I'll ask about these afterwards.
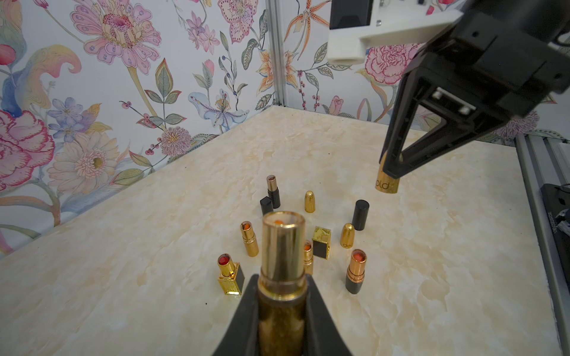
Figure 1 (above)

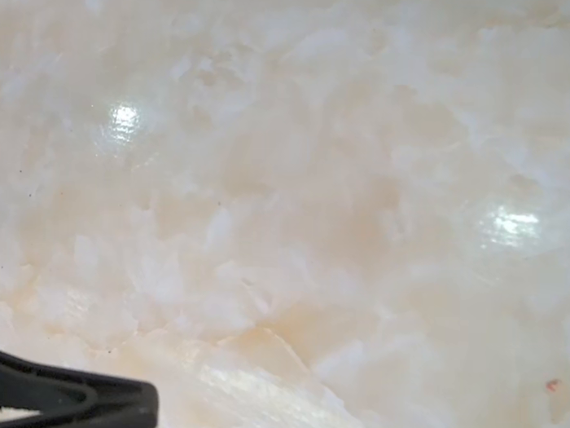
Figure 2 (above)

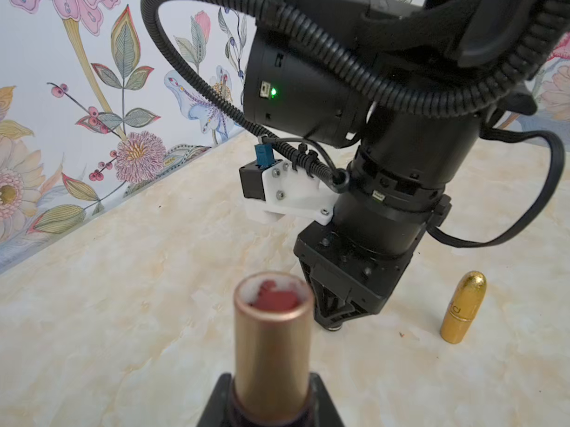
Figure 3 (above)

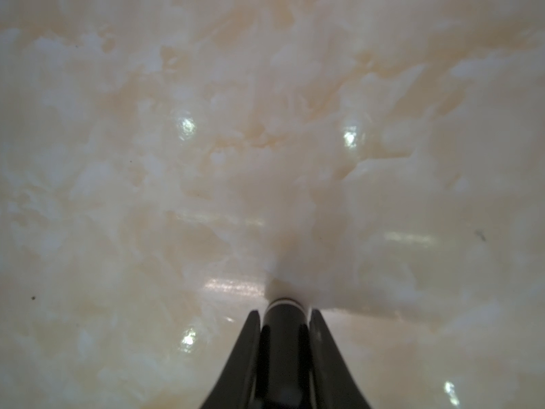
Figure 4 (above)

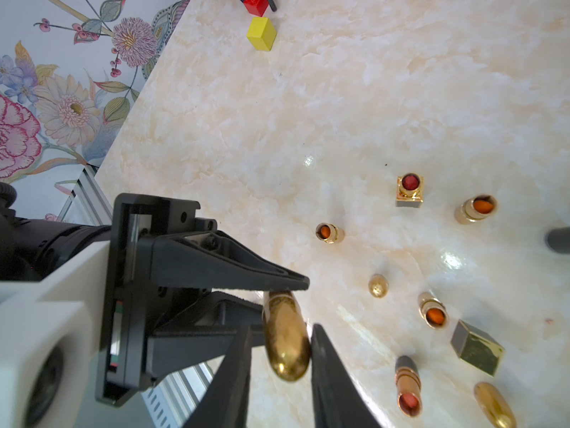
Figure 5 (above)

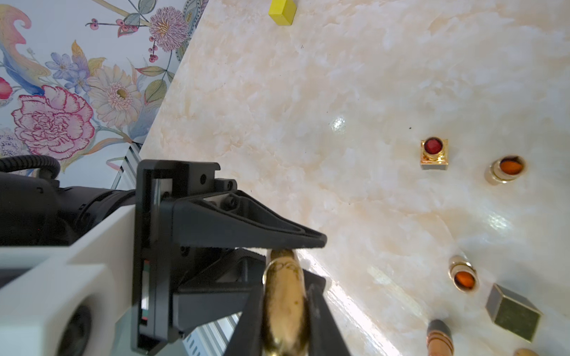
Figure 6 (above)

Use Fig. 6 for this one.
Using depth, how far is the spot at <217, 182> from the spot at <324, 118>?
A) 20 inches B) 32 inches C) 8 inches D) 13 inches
C) 8 inches
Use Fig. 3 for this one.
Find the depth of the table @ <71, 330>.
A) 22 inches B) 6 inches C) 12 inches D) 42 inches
C) 12 inches
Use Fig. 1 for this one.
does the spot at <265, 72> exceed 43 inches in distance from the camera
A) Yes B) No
B) No
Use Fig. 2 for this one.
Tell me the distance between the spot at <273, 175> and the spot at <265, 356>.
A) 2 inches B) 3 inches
B) 3 inches
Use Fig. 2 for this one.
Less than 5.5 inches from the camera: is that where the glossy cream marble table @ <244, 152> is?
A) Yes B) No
B) No
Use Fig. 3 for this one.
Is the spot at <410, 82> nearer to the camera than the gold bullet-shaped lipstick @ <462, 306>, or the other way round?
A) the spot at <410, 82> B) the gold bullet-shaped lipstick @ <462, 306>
A) the spot at <410, 82>
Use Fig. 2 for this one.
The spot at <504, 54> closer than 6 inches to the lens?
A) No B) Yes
A) No
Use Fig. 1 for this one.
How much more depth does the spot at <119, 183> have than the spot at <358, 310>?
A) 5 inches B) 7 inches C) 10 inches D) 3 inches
C) 10 inches
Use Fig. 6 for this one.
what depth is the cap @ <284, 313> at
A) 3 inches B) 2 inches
A) 3 inches
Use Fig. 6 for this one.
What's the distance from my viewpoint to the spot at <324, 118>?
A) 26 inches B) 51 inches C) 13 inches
C) 13 inches
